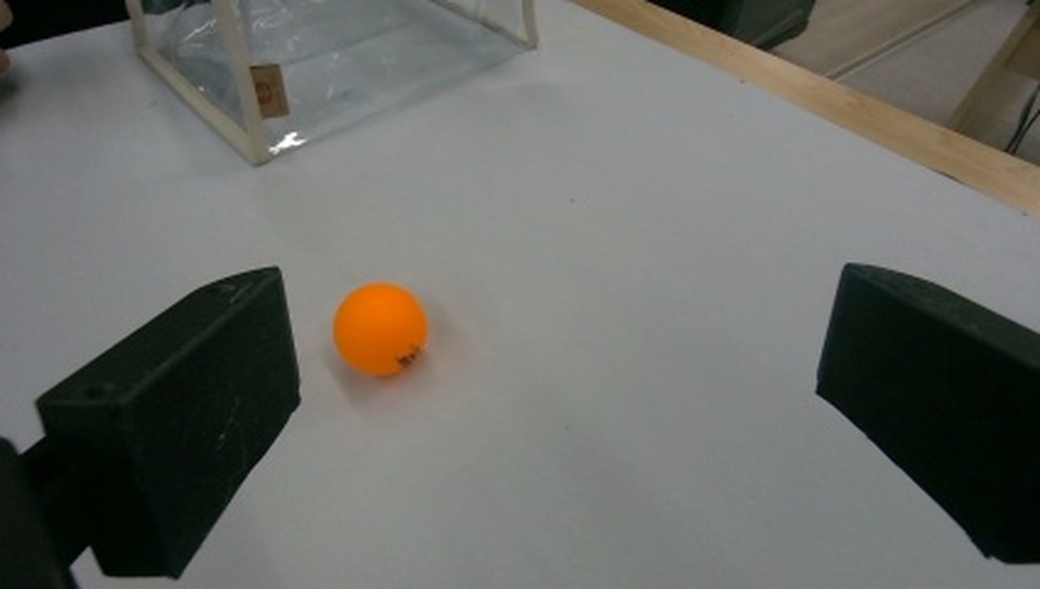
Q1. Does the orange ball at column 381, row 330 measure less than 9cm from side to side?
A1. Yes

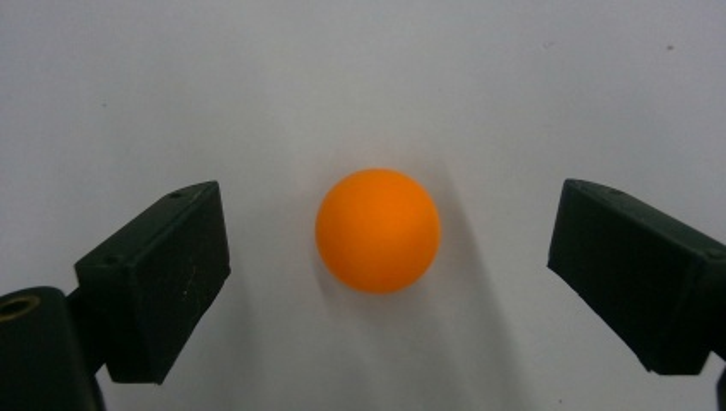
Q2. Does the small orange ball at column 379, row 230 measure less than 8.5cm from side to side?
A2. Yes

